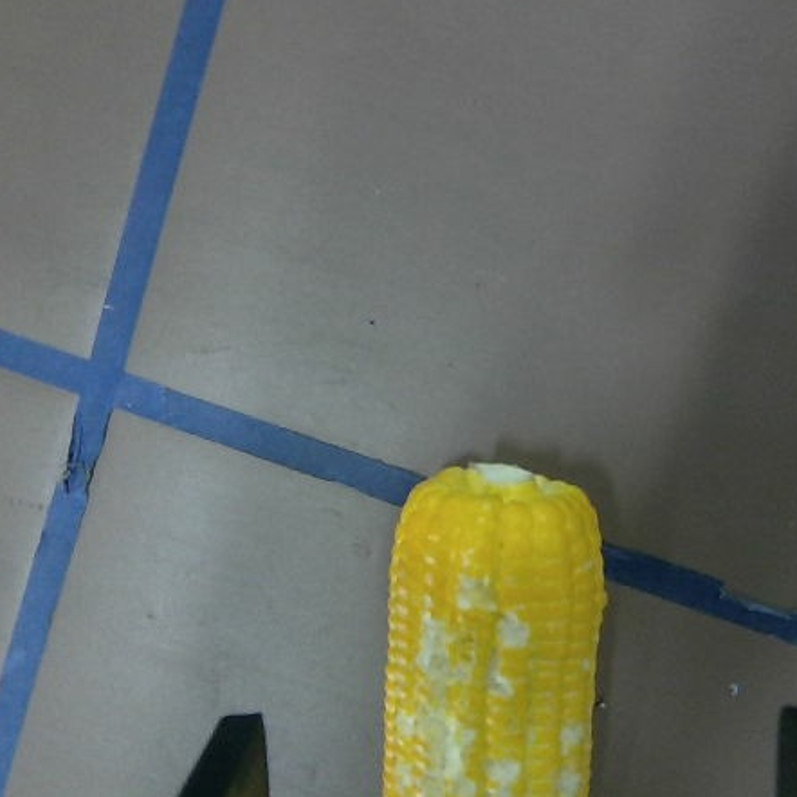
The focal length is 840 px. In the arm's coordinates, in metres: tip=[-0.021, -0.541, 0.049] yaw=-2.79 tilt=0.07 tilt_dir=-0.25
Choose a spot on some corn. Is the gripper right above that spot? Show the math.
Corn: pixel (493, 660)
Going straight down, the gripper lands at: (514, 689)
Offset right in the picture ≈ -0.004 m
Offset up in the picture ≈ 0.006 m
Picture right, in the arm's axes = (cos(yaw), sin(yaw)) = (cos(-2.79), sin(-2.79)) = (-0.939, -0.344)
Picture up, in the arm's axes = (-sin(yaw), cos(yaw)) = (0.344, -0.939)
Move = offset right × picture right + offset up × picture up = -0.004 × (-0.939, -0.344) + 0.006 × (0.344, -0.939) = (0.006, -0.004) m
New position = tip + move = (-0.021, -0.541) + (0.006, -0.004) = (-0.015, -0.545) m
Distance to move = √(0.006² + (-0.004)²) = 0.007 m
Lined up (within 0.02 m)? 0.007 < 0.02, so yes
